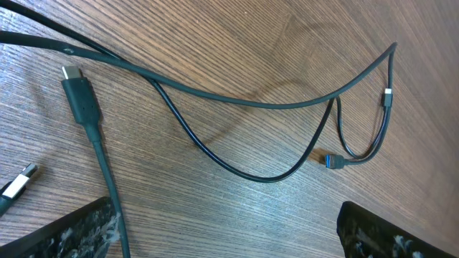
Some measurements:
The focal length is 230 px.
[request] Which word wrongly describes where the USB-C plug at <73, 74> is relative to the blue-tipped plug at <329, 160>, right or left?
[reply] right
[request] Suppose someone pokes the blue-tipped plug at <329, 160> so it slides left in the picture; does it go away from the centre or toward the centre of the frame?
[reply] toward the centre
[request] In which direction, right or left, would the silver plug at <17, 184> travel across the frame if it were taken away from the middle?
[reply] left
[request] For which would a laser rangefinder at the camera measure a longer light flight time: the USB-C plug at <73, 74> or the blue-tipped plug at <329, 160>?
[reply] the blue-tipped plug
